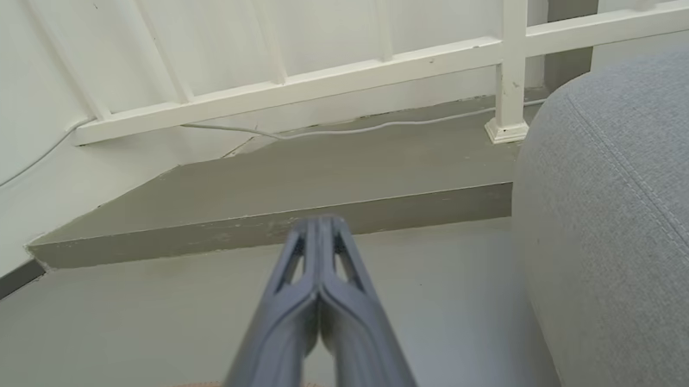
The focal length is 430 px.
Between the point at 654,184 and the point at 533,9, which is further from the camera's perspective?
the point at 533,9

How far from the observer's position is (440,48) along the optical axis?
0.722 m

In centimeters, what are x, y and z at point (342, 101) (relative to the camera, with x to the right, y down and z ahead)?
(-0.4, -21.4, 98.1)

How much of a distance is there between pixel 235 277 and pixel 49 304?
402mm

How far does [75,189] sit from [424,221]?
736 millimetres

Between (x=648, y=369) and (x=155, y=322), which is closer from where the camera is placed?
(x=648, y=369)

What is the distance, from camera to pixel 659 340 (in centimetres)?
23.8

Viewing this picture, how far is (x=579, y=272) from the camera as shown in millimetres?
324

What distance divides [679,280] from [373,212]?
520 millimetres

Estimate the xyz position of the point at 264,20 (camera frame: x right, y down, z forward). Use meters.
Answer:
(-0.134, -0.292, 0.696)

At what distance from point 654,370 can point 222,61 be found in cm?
95.6

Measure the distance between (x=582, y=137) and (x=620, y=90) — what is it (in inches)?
2.00

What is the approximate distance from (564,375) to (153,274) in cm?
70.1

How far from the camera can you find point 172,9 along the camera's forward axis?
0.876 meters

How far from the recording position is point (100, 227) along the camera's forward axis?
2.746ft

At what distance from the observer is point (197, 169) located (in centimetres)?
95.5

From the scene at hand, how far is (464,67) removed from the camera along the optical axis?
72.1 cm

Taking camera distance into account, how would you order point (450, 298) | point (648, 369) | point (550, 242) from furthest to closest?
1. point (450, 298)
2. point (550, 242)
3. point (648, 369)

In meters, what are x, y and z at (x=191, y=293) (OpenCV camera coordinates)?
(-0.275, 0.182, 0.735)

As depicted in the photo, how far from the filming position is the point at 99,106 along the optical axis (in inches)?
31.32

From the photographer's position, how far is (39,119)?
77.0cm

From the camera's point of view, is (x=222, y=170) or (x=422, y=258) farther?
(x=222, y=170)

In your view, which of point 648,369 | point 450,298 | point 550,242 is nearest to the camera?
point 648,369
